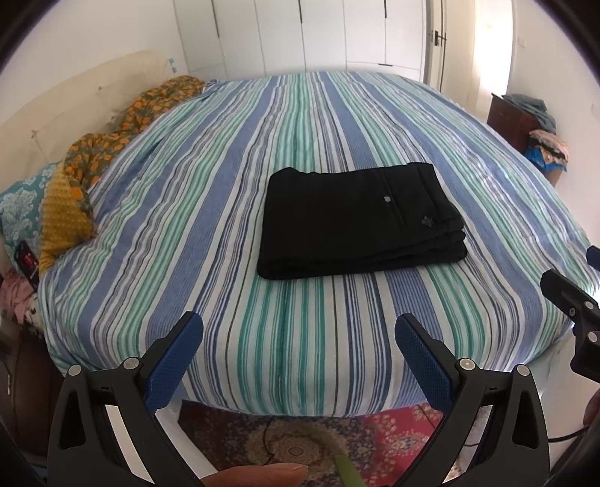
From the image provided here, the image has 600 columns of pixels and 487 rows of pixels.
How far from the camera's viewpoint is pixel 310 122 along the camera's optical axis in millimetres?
649

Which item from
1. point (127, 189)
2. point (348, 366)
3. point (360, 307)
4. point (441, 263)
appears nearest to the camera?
point (348, 366)

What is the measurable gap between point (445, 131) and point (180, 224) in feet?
2.658

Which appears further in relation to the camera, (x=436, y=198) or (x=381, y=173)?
(x=381, y=173)

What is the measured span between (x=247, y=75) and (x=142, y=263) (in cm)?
226.5

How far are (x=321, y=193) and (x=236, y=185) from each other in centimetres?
19.8

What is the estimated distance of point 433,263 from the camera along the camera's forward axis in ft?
0.974

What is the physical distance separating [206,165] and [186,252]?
282 millimetres

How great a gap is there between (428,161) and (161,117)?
100.8cm

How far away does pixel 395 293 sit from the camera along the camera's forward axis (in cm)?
27.8

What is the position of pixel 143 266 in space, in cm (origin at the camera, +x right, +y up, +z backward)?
(-28.4, -4.1, -35.0)

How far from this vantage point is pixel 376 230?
30.8 cm

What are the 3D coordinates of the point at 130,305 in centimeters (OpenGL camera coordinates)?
(-27.1, -9.8, -28.9)

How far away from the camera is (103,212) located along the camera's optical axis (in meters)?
0.484

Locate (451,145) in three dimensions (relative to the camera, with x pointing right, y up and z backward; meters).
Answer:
(0.442, 0.289, -0.528)

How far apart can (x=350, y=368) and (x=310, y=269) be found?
0.456 feet

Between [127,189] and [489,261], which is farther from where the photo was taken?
[127,189]

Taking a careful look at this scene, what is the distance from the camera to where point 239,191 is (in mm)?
460

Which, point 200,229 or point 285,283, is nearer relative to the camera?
point 285,283

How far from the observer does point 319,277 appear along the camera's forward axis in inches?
12.21

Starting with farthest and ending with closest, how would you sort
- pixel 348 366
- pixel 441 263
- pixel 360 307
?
pixel 441 263 → pixel 360 307 → pixel 348 366

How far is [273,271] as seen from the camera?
1.009 feet

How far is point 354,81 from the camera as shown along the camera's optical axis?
1.054 m
